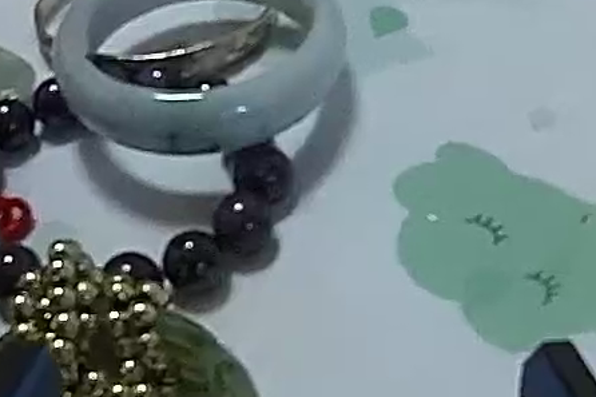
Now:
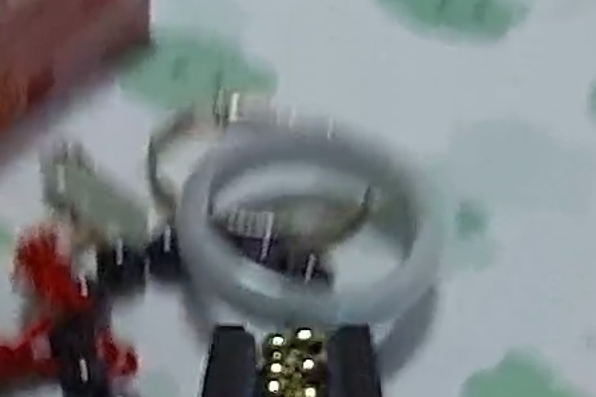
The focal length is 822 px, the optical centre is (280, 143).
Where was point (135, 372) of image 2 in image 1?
[29, 225]
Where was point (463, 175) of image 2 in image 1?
out of view
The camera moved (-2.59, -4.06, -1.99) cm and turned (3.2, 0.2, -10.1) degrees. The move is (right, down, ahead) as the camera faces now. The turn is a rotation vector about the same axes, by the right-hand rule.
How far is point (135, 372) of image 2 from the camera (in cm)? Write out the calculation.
Same point in image 1: (29, 225)
Lens distortion: too large to triangulate
Depth ≈ 20.9 cm
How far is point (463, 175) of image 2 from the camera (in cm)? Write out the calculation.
Same point in image 1: out of view, so can't triangulate
Depth ≈ 26.7 cm
